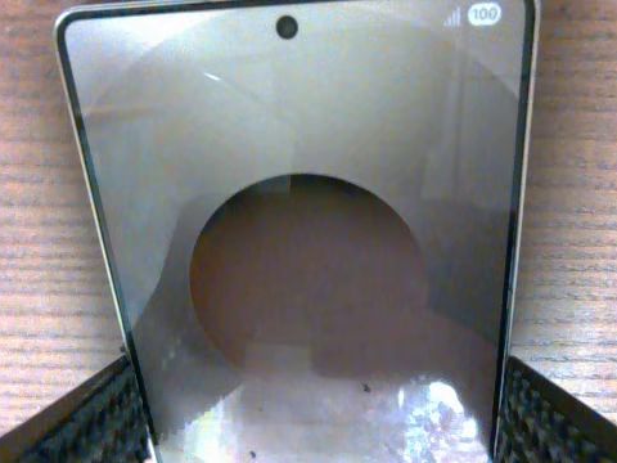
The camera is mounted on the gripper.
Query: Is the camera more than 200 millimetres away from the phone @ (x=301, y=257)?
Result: No
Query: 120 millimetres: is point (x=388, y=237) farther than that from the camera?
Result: No
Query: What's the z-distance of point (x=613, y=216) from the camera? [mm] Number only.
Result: 80
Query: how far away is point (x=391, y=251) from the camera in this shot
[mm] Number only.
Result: 83
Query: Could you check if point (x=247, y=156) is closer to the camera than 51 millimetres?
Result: No
